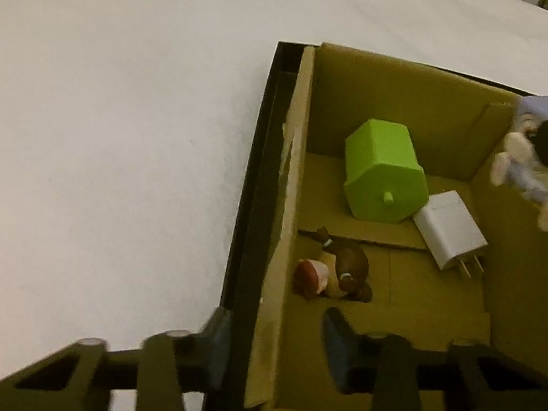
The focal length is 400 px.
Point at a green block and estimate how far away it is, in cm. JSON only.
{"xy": [385, 180], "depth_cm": 22.3}
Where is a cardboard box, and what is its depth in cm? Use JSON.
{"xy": [525, 308], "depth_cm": 18.7}
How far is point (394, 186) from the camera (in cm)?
22.6
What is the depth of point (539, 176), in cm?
13.6
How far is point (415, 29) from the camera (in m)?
0.422
